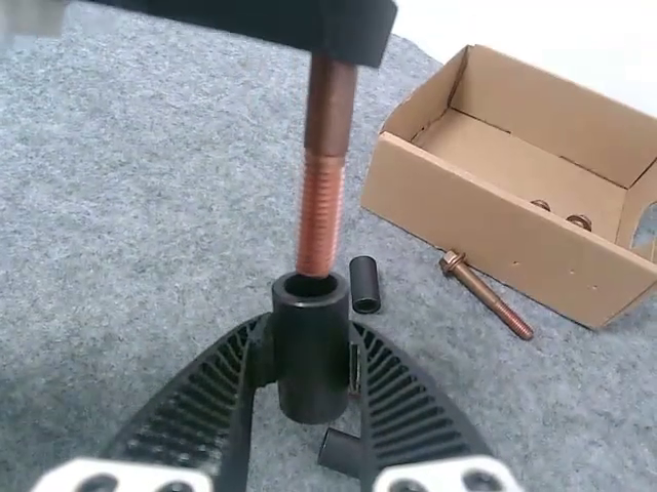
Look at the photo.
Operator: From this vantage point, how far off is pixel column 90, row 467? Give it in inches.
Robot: Its depth is about 2.8 in.
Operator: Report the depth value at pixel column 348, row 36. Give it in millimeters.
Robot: It's about 92 mm away.
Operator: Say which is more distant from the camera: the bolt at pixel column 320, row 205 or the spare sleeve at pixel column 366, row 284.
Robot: The spare sleeve lies farther out.
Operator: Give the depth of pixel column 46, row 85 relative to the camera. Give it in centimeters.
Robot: I'd say 38.0 cm.
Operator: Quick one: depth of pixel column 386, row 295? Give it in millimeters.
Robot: 304 mm from the camera.
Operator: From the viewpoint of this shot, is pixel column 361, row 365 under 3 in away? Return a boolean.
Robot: false
